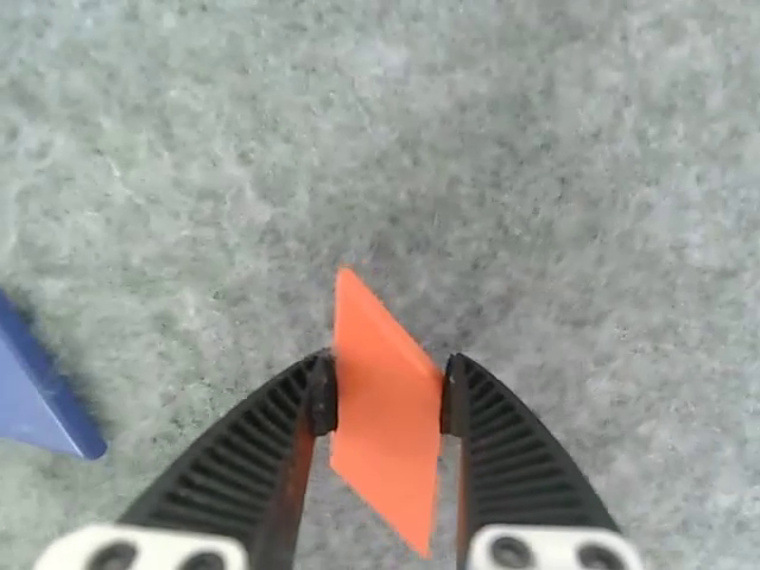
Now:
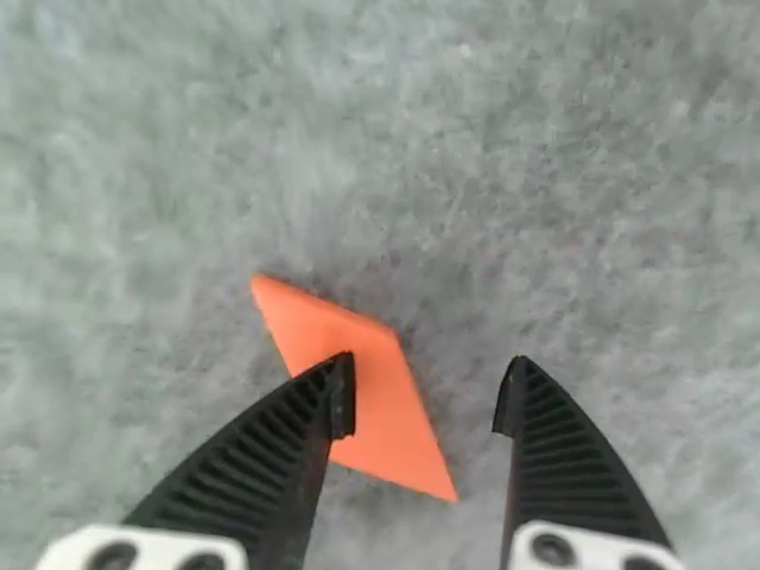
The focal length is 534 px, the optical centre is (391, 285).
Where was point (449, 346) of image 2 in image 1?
[536, 176]
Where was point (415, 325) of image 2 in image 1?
[500, 166]
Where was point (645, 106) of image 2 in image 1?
out of view
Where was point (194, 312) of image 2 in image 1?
[314, 211]
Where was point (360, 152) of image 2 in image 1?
[406, 32]
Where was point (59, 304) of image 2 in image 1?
[205, 237]
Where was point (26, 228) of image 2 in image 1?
[165, 178]
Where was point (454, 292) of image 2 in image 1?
[523, 126]
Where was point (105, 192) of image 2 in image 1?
[219, 129]
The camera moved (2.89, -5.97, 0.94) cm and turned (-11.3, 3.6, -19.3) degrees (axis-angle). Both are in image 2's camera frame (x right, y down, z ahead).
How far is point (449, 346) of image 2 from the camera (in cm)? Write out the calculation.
Same point in image 1: (536, 176)
Lens distortion: small
With the camera's turn undone = (536, 176) rotated by (11.3, -3.6, 19.3) degrees = (554, 117)
Parallax in y = 117 - 346 = -229 px
Pixels from centre = 117 - 285 = -168 px
Depth = (focal length · move down - pixels from centre · move ahead) / parallax = (534 · (-5.97) - (-168) · 0.94) / (-229) = (-3187.98 - (-157.92)) / (-229) = -3030.06 / (-229) = 13.2 cm
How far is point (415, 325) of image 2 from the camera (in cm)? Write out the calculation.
Same point in image 1: (500, 166)
Lens distortion: small
With the camera's turn undone = (500, 166) rotated by (11.3, -3.6, 19.3) degrees = (524, 94)
Parallax in y = 94 - 325 = -231 px
Pixels from centre = 94 - 285 = -191 px
Depth = (focal length · move down - pixels from centre · move ahead) / parallax = (534 · (-5.97) - (-191) · 0.94) / (-231) = (-3187.98 - (-179.54)) / (-231) = -3008.44 / (-231) = 13.0 cm
